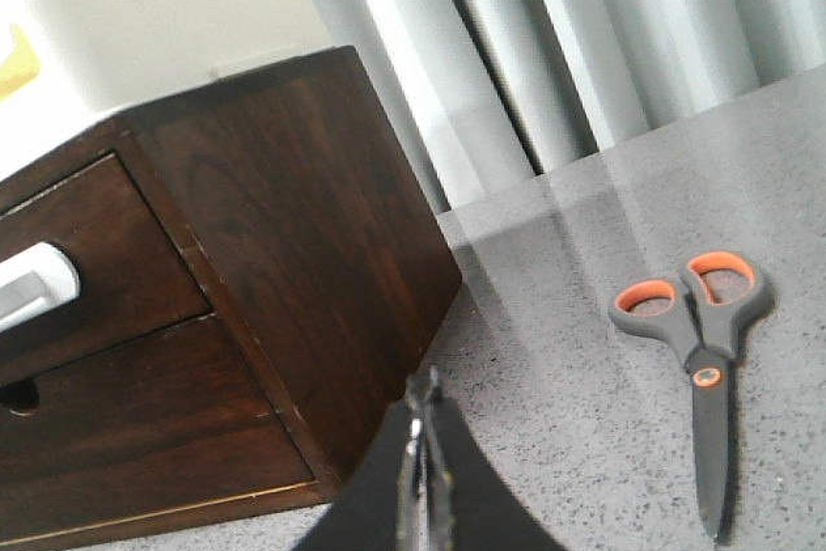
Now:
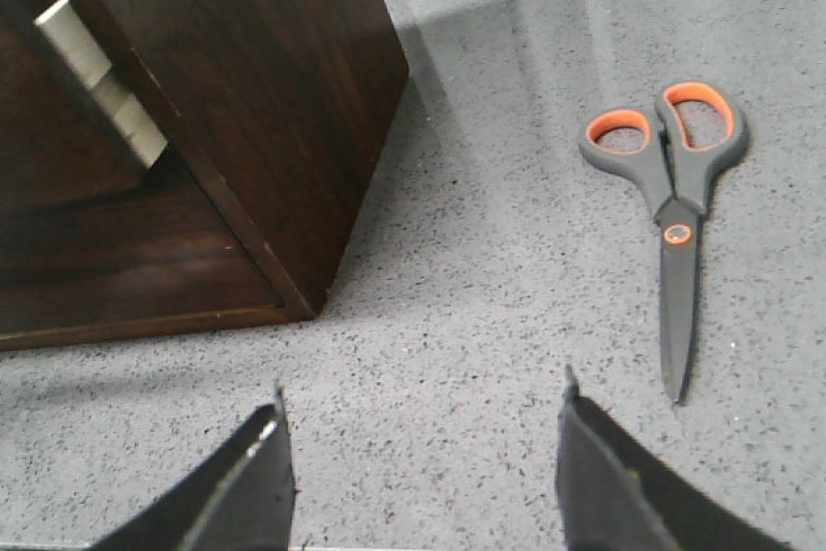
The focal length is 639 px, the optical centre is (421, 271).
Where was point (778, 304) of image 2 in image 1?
[821, 434]
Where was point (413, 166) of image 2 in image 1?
[456, 351]
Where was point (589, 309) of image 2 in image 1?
[624, 459]
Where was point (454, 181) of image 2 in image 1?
[494, 359]
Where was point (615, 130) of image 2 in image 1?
[646, 301]
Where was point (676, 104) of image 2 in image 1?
[702, 273]
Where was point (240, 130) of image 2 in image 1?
[282, 301]
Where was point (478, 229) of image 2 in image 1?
[514, 397]
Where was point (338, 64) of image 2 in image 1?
[383, 262]
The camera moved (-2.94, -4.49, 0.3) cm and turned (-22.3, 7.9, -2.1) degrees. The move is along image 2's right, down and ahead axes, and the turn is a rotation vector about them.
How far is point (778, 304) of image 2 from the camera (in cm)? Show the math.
Same point in image 1: (821, 434)
Lens distortion: small
Without the rotation = (821, 434) rotated by (22.3, -7.9, 2.1) degrees = (698, 190)
Disparity in y = 190 - 304 = -114 px
Pixels from centre = 190 - 271 = -81 px
Depth = (focal length × move down - pixels from centre × move ahead) / disparity = (639 × (-4.49) - (-81) × 0.3) / (-114) = (-2869.11 - (-24.3)) / (-114) = -2844.81 / (-114) = 25.0 cm
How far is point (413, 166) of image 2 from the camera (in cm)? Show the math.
Same point in image 1: (456, 351)
Lens distortion: small
Without the rotation = (456, 351) rotated by (22.3, -7.9, 2.1) degrees = (368, 97)
Disparity in y = 97 - 166 = -69 px
Pixels from centre = 97 - 271 = -174 px
Depth = (focal length × move down - pixels from centre × move ahead) / disparity = (639 × (-4.49) - (-174) × 0.3) / (-69) = (-2869.11 - (-52.2)) / (-69) = -2816.91 / (-69) = 40.8 cm
